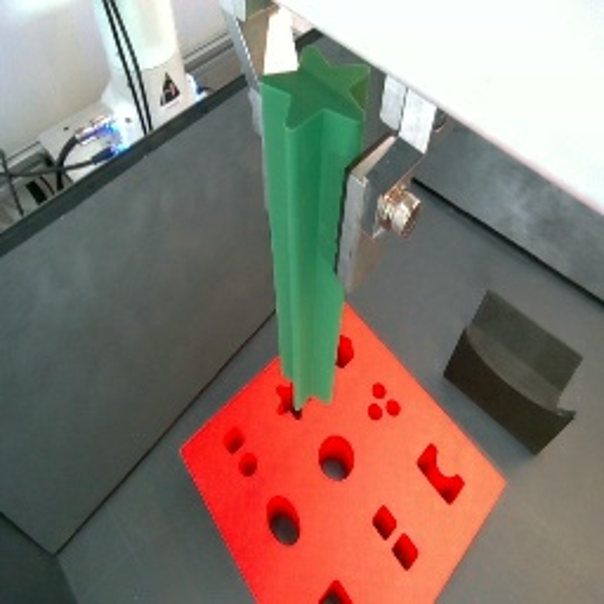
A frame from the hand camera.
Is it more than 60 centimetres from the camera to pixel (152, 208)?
No
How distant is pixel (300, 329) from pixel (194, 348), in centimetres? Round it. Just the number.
30
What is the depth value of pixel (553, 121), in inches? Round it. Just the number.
3
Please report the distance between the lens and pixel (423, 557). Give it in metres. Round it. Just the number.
0.33
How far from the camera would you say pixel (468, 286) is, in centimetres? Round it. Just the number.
54
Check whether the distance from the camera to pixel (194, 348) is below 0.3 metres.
No
